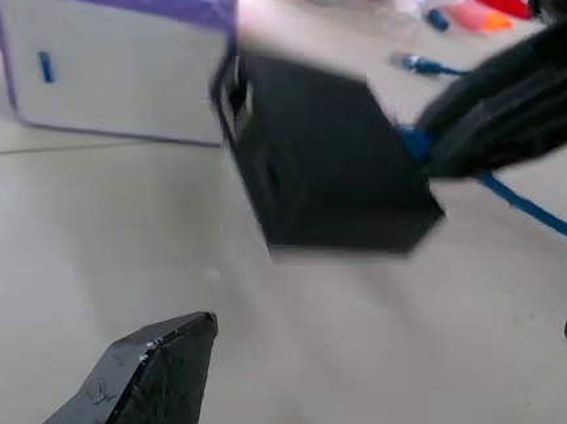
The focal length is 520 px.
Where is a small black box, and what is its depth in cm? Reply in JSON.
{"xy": [329, 172], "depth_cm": 12.4}
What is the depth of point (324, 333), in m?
0.166
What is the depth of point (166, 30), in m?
0.198
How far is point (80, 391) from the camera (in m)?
0.067
